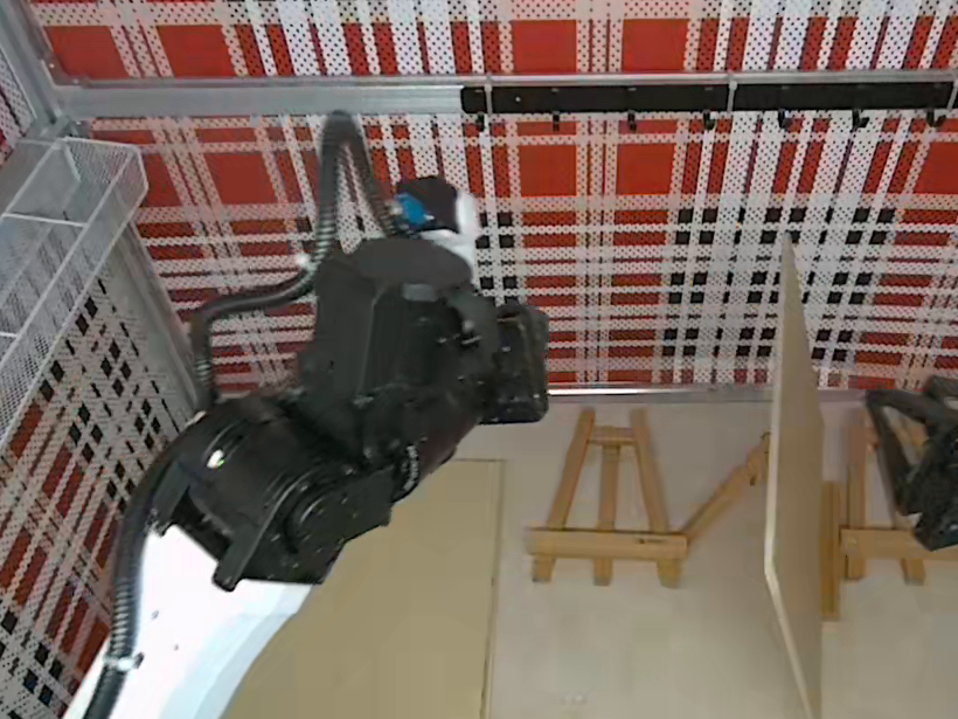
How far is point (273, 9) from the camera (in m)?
0.860
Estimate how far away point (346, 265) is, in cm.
38.0
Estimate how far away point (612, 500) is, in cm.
112.2
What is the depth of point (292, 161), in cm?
98.8
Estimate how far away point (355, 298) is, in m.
0.370
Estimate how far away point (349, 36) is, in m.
0.882
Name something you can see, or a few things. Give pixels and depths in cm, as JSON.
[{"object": "black hook rail", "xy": [783, 98], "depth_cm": 90.2}]
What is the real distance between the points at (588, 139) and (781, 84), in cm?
21.8
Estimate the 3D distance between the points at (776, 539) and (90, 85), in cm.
84.2
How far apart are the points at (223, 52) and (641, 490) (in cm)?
69.2
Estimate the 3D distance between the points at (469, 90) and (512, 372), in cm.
51.8
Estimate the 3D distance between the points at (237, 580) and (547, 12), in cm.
72.0
